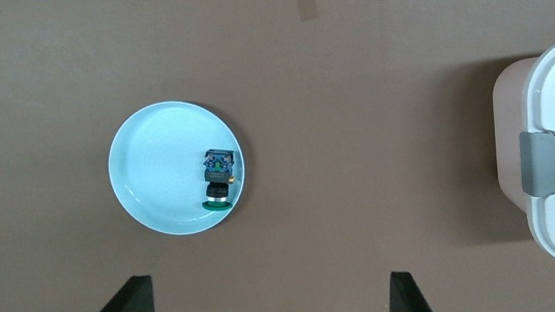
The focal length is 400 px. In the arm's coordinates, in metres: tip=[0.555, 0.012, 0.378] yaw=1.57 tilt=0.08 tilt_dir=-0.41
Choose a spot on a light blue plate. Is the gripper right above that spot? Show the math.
Light blue plate: pixel (158, 147)
Spot straight below the gripper: (301, 129)
Error right in the image ≈ -0.195 m
Error up in the image ≈ -0.022 m
Image right, in the arm's axes = (cos(yaw), sin(yaw)) = (cos(1.57), sin(1.57)) = (0.001, 1.000)
Image up, in the arm's axes = (-sin(yaw), cos(yaw)) = (-1.000, 0.001)
Move = error right · image right + error up · image up = -0.195 · (0.001, 1.000) + (-0.022) · (-1.000, 0.001) = (0.022, -0.195) m
Target = tip + move = (0.555, 0.012) + (0.022, -0.195) = (0.577, -0.183) m
Distance to move = √(0.022² + (-0.195)²) = 0.196 m
Lined up (within 0.02 m)? 0.196 ≥ 0.02, so no
